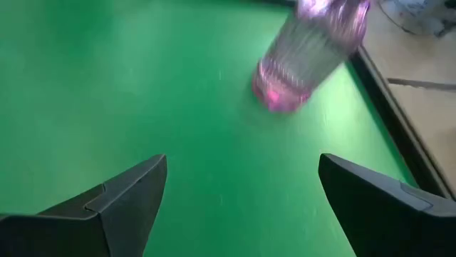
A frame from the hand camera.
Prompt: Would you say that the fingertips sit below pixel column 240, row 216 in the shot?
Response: no

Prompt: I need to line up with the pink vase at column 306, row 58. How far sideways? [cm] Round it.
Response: right 6

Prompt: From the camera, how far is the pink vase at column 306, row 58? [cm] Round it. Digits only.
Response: 20

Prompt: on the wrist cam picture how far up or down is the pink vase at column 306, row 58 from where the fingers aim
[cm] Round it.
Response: up 4

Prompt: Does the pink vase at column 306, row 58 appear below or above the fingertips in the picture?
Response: above

